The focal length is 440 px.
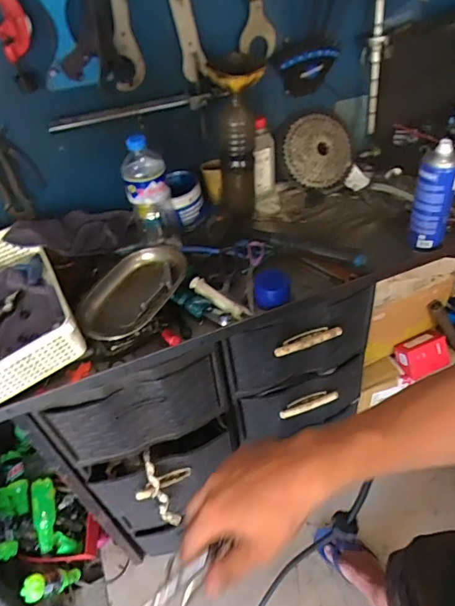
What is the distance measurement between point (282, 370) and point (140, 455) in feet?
1.127

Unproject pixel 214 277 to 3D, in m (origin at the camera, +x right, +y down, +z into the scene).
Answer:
(-0.024, -0.048, 0.819)

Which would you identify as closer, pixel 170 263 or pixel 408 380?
pixel 170 263

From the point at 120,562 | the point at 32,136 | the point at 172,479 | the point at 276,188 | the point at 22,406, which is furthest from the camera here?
the point at 120,562

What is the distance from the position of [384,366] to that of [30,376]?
85.9cm

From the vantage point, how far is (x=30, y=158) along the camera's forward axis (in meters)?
0.843

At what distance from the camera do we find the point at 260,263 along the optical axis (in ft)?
2.847

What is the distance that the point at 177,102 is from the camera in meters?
0.868

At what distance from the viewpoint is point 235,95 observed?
81.9 centimetres

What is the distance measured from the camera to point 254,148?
3.022ft

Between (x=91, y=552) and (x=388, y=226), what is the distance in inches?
47.06

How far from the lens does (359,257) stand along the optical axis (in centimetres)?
79.5

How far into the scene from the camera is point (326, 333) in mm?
862

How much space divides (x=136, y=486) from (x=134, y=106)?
76.0cm

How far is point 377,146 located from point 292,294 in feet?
1.815

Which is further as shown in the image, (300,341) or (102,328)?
(300,341)

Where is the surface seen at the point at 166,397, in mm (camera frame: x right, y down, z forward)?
(-113, 175, 814)

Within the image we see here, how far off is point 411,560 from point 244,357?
448 mm

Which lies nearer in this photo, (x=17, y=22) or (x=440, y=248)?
(x=17, y=22)

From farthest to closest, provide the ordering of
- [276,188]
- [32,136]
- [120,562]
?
[120,562], [276,188], [32,136]

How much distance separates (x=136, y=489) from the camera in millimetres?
886

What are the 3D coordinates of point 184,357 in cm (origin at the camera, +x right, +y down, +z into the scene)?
(-7.4, 9.3, 75.4)

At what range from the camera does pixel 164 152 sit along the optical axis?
1.001 metres
